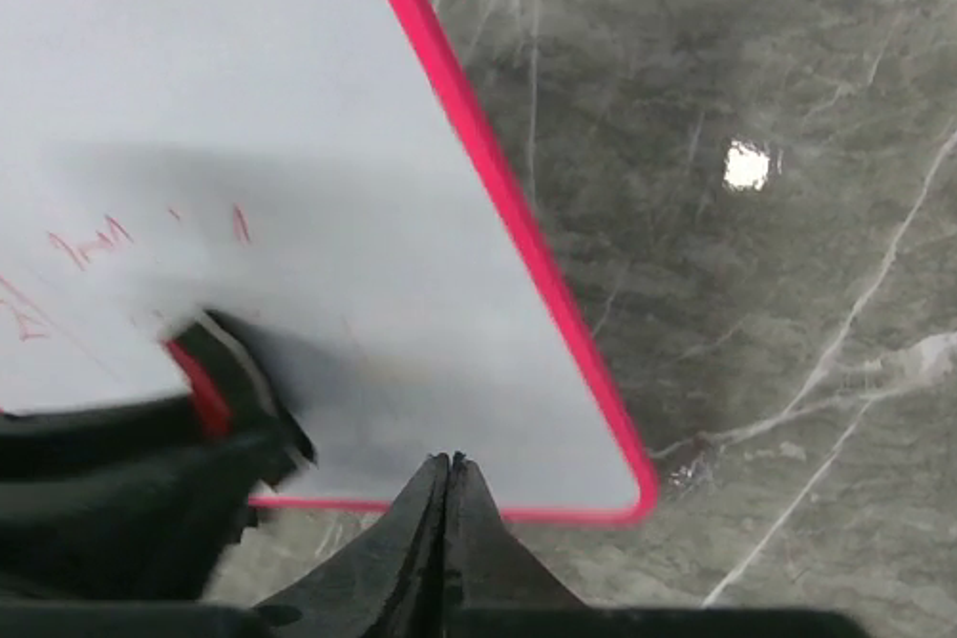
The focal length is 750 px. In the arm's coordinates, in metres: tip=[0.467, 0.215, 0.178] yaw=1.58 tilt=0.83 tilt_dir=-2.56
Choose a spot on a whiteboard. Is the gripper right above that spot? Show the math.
Whiteboard: at (125, 128)
Where the gripper would land: (609, 395)
Gap right in the picture ≈ -0.113 m
Gap up in the picture ≈ 0.074 m
Picture right, in the arm's axes = (cos(yaw), sin(yaw)) = (cos(1.58), sin(1.58)) = (-0.009, 1.000)
Picture up, in the arm's axes = (-sin(yaw), cos(yaw)) = (-1.000, -0.009)
Move = gap right * picture right + gap up * picture up = -0.113 * (-0.009, 1.000) + 0.074 * (-1.000, -0.009) = (-0.073, -0.114) m
Goal = tip + move = (0.467, 0.215) + (-0.073, -0.114) = (0.394, 0.101) m
Length of the move = sqrt((-0.073)^2 + (-0.114)^2) = 0.135 m
Lined up (within 0.02 m)? 0.135 >= 0.02, so no
